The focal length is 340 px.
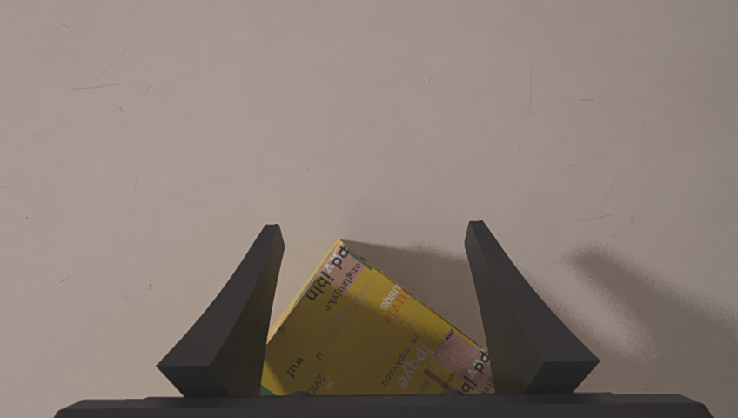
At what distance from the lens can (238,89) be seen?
181 mm

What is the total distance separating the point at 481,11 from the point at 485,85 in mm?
45

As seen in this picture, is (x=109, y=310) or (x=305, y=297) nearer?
(x=305, y=297)

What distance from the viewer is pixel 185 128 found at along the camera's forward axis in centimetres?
17.7

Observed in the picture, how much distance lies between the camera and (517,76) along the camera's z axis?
0.661 feet

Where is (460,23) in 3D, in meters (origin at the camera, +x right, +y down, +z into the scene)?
(0.054, -0.108, 0.199)

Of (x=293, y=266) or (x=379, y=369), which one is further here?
(x=293, y=266)

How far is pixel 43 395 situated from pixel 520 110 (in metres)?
0.287

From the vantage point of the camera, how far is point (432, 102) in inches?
7.64

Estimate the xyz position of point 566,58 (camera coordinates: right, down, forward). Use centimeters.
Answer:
(11.9, -9.1, 20.6)

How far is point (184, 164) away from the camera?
6.92 inches

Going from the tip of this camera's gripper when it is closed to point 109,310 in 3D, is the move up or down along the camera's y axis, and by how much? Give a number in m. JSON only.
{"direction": "down", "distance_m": 0.040}

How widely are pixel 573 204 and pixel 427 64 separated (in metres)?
0.119

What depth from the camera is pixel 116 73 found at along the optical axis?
17.4cm

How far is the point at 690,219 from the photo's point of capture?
0.689 ft

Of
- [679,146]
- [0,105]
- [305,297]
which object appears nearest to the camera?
[305,297]

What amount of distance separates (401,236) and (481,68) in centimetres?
10.9

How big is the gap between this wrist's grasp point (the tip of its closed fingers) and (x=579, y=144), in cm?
14.8

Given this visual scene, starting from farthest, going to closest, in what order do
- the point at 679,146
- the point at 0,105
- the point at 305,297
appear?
the point at 679,146, the point at 0,105, the point at 305,297

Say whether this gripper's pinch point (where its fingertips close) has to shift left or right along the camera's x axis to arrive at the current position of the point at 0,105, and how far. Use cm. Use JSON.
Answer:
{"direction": "left", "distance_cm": 18.3}

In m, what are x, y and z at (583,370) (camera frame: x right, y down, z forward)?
(0.050, 0.038, 0.079)

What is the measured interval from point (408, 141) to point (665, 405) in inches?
5.89

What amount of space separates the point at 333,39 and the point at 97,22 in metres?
0.121

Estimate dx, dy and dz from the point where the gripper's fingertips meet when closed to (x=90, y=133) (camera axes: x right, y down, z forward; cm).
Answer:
(-14.2, -4.8, 3.1)

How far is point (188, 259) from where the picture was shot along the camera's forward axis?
173 millimetres

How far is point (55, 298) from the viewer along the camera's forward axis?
0.165 meters
